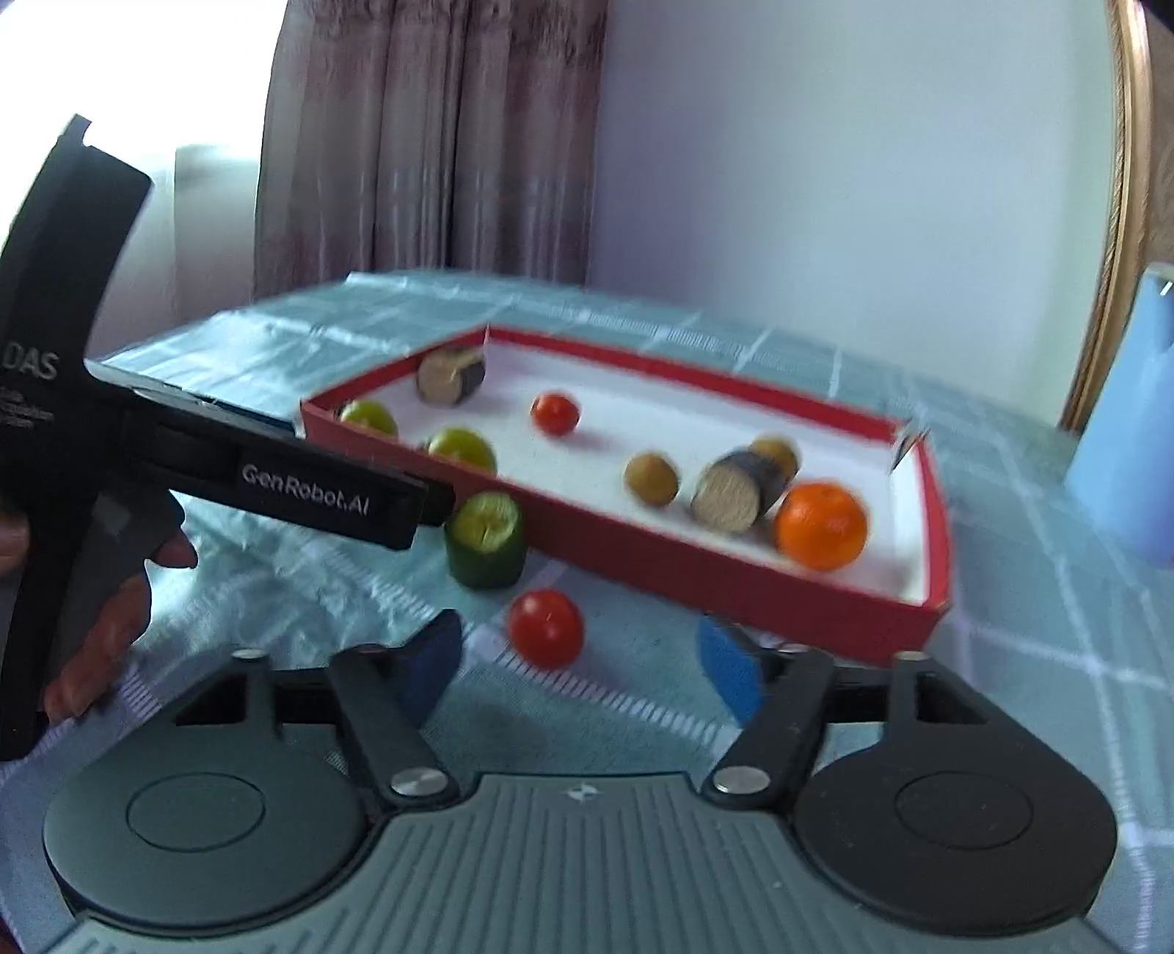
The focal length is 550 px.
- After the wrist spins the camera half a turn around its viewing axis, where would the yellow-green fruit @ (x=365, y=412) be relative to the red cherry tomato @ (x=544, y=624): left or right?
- Right.
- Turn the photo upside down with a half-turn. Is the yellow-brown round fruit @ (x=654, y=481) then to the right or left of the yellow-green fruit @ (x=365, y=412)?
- Left.
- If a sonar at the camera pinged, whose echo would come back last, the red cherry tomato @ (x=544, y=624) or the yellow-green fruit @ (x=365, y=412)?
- The yellow-green fruit.
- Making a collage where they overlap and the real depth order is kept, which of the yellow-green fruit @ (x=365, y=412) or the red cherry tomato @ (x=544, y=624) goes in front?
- The red cherry tomato.
